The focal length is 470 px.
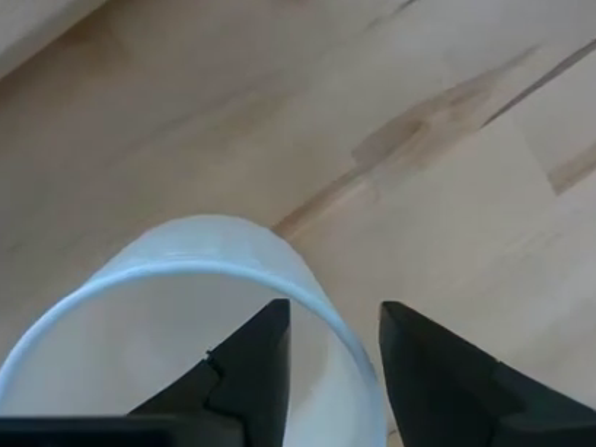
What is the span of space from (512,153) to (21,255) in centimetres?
23.5

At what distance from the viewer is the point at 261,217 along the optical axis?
0.714ft

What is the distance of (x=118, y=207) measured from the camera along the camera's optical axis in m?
0.20

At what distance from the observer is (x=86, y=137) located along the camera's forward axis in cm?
19.9

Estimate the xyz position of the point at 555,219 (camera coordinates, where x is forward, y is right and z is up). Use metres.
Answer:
(0.247, 0.135, 0.002)

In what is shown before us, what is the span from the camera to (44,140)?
0.644ft

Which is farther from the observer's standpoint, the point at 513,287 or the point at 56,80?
the point at 513,287

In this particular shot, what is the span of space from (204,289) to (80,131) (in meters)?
0.09

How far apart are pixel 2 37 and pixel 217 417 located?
15.5 centimetres

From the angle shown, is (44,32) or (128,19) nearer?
(44,32)

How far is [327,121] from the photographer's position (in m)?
0.22

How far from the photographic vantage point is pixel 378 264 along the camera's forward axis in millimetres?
231

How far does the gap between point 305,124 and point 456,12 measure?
3.53 inches

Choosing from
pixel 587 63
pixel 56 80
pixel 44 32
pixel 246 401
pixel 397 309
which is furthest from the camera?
pixel 587 63

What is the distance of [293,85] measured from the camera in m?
0.21

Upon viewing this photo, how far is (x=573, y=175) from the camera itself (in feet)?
0.81

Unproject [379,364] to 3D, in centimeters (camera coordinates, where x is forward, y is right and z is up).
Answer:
(23.5, 4.1, -7.1)

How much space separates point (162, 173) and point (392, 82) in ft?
0.37

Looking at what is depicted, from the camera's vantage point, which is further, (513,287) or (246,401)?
(513,287)

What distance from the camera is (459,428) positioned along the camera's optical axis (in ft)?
0.21

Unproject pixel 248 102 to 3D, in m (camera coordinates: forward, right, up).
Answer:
(0.210, -0.022, 0.053)

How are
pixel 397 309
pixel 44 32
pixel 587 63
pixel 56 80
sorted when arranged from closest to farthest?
pixel 397 309
pixel 44 32
pixel 56 80
pixel 587 63

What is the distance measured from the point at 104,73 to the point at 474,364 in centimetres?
18.6
